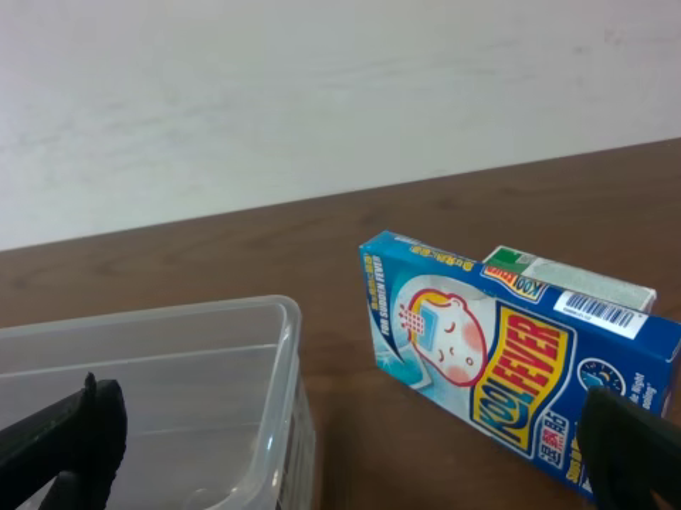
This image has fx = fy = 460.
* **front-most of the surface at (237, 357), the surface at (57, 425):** surface at (57, 425)
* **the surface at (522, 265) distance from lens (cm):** 35
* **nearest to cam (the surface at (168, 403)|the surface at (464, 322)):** surface at (464, 322)
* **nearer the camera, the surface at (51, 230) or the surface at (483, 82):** surface at (483, 82)
